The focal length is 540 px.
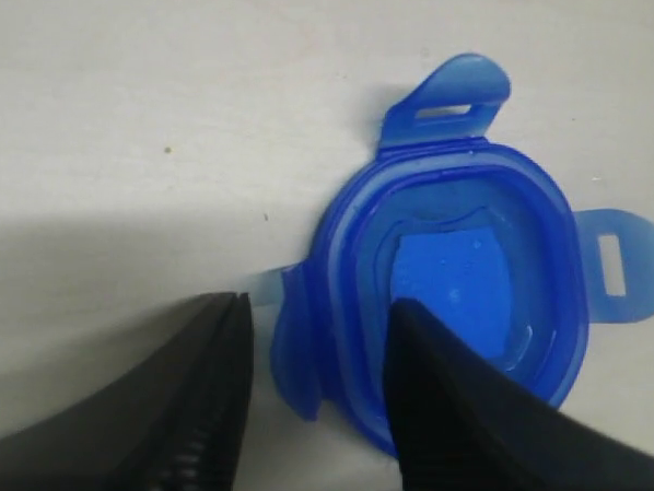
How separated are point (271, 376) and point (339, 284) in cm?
2.7

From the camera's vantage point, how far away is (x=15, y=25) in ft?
0.352

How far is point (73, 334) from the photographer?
11.1cm

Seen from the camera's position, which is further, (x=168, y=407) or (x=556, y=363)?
(x=556, y=363)

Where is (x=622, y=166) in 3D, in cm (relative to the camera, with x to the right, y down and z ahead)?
(9.2, -2.5, 17.0)

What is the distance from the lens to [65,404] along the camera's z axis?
111 millimetres

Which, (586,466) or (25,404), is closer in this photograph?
(586,466)

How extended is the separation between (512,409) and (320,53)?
3.66 inches

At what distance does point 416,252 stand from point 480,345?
32 mm

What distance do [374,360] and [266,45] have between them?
81 mm

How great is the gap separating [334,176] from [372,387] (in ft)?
0.173

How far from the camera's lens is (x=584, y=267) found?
163 mm

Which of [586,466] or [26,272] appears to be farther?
[26,272]

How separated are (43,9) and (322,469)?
4.68 inches

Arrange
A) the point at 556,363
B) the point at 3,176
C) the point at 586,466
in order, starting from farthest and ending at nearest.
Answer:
1. the point at 556,363
2. the point at 3,176
3. the point at 586,466

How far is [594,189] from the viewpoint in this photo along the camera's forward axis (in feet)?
0.543

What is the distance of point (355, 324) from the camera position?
0.133 metres

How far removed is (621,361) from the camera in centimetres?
16.8

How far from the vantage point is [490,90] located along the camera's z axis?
0.138 m

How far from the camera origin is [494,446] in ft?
0.224

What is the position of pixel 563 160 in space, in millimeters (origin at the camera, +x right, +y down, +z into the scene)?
(71, -26, 161)

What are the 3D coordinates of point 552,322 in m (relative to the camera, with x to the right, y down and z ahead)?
(0.065, 0.022, 0.158)

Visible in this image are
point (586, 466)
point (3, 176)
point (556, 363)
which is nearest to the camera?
point (586, 466)
